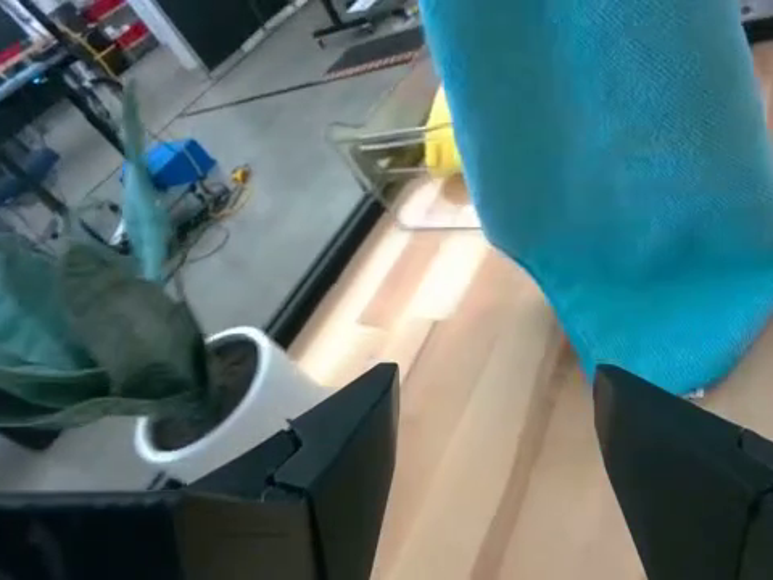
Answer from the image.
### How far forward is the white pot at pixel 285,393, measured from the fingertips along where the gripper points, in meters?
~0.18 meters

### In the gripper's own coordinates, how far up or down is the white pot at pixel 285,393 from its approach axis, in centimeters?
down by 11 centimeters

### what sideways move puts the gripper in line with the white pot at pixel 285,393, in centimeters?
left by 11 centimeters

